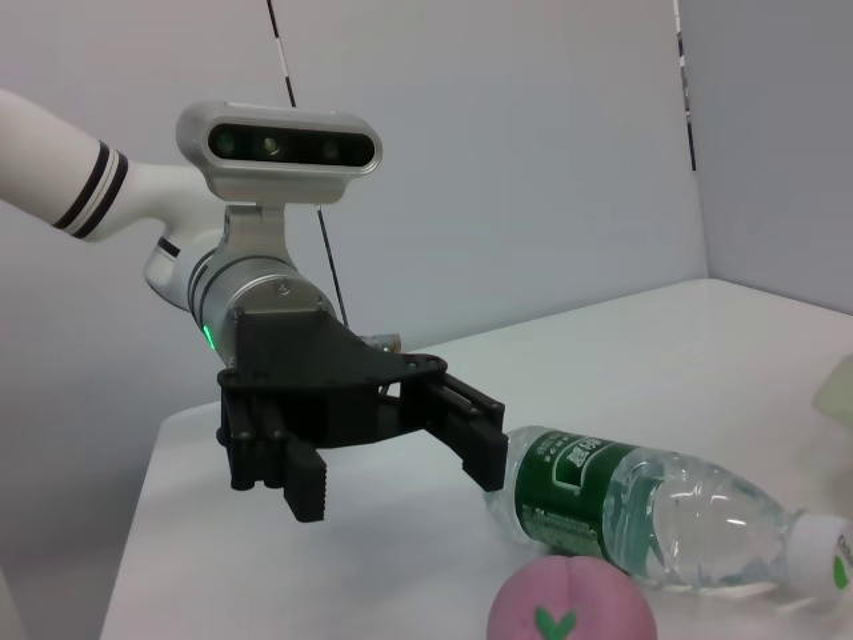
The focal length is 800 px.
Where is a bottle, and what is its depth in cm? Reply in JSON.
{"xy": [673, 519], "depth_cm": 35.6}
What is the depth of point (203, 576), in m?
0.474
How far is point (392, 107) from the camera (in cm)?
78.8
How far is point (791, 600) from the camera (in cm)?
35.7
